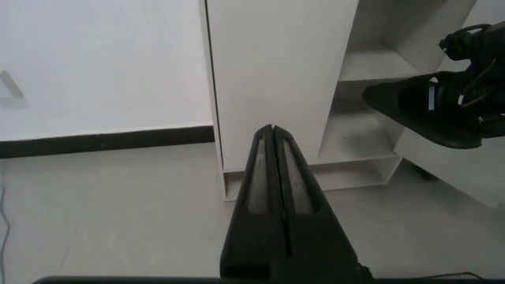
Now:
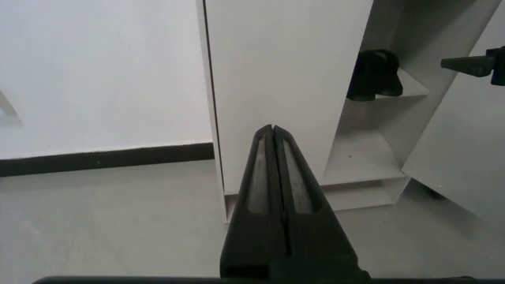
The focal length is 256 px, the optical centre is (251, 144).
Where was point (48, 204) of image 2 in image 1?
[55, 184]
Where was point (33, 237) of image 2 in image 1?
[43, 213]
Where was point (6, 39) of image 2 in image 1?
[12, 22]
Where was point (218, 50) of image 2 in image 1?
[218, 30]
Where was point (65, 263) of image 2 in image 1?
[73, 237]
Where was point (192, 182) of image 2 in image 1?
[193, 163]
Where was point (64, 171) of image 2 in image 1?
[69, 153]
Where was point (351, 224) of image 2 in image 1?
[344, 202]
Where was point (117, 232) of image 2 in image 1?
[122, 209]
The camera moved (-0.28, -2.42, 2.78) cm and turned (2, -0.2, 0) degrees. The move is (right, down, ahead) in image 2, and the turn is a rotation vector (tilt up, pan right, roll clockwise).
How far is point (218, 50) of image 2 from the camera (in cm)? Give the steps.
Same point in image 1: (218, 30)
Lens distortion: small
With the camera's turn undone = (218, 30) rotated by (-2, 0.2, 0) degrees = (219, 41)
Shift in y = 41 - 50 = -9 px, too small to triangulate
Depth ≈ 33.5 cm
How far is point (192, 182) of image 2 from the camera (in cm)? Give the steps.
Same point in image 1: (193, 163)
Lens distortion: small
With the camera's turn undone = (193, 163) rotated by (-2, 0.2, 0) degrees = (194, 172)
Shift in y = 172 - 182 = -10 px
Pixels from centre = 172 - 144 = 28 px
Depth = (focal length * move down - pixels from centre * move ahead) / shift = (256 * (-2.42) - 28 * 2.78) / (-10) = (-619.52 - 77.84) / (-10) = -697.36 / (-10) = 69.7 cm
